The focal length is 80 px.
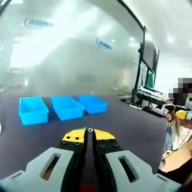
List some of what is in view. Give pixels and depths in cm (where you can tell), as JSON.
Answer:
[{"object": "dark table", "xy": [129, 124], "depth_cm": 39.2}, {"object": "frosted glass wall", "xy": [65, 52]}]

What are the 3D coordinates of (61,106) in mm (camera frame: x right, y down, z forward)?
(-189, 62, 440)

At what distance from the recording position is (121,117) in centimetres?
45.0

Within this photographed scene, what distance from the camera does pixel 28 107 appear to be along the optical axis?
31.7 cm

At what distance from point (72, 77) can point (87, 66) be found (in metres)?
0.165

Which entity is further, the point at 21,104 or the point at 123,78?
the point at 123,78

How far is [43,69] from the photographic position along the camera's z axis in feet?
1.559

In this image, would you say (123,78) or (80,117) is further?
(123,78)

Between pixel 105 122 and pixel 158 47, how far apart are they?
3.270 meters

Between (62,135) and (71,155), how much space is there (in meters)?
0.225

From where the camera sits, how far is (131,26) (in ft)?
3.231

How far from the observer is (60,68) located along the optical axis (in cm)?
55.2

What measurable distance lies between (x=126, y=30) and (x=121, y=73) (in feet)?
2.250

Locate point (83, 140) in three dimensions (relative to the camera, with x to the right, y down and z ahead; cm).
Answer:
(-1.2, 4.6, 7.8)

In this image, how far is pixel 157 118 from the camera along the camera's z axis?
19.20 inches

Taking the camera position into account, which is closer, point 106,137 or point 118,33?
point 106,137

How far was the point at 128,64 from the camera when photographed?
1.155 meters

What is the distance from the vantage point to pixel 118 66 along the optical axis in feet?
3.252
